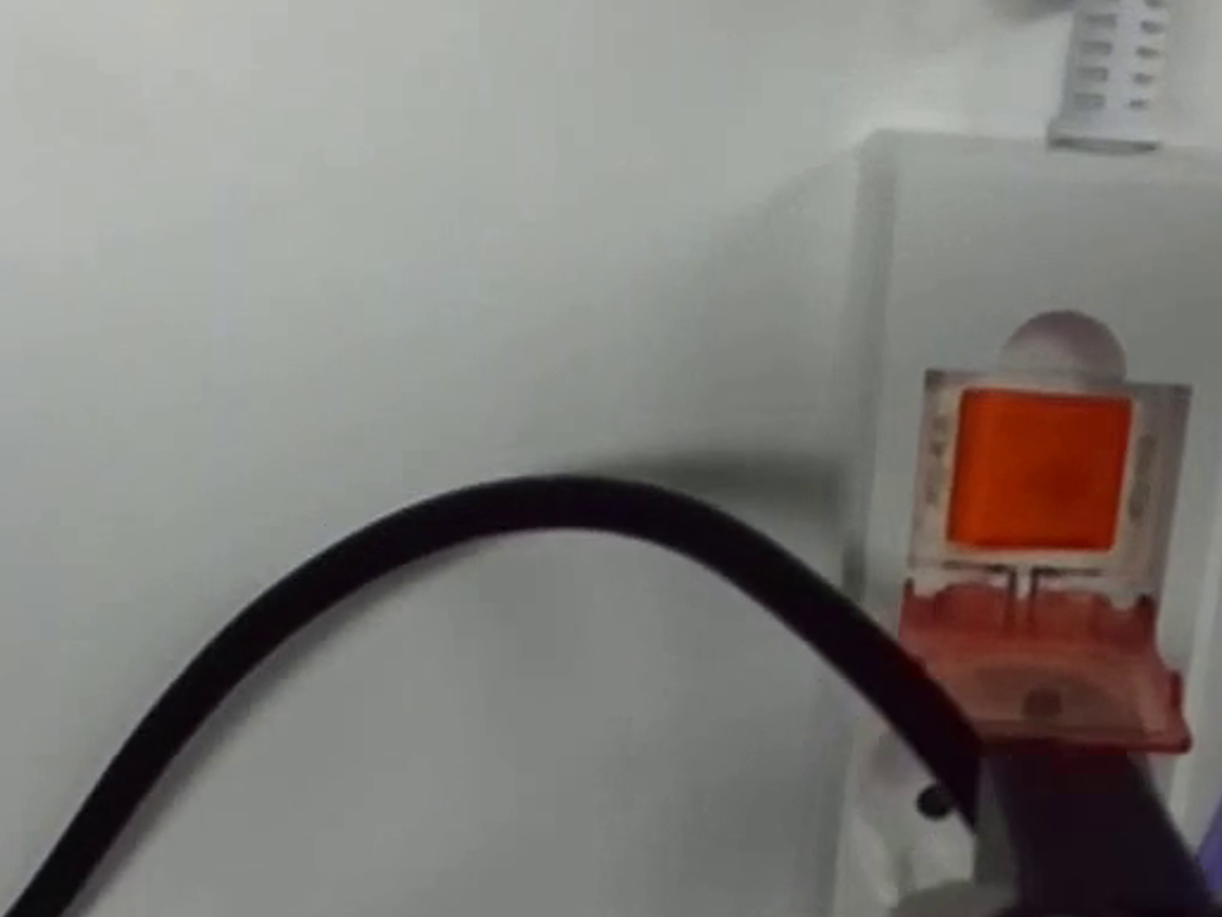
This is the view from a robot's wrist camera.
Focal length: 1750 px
Q1. Quick check: width of the orange switch near (1037,484)?
A1. 2.1 centimeters.

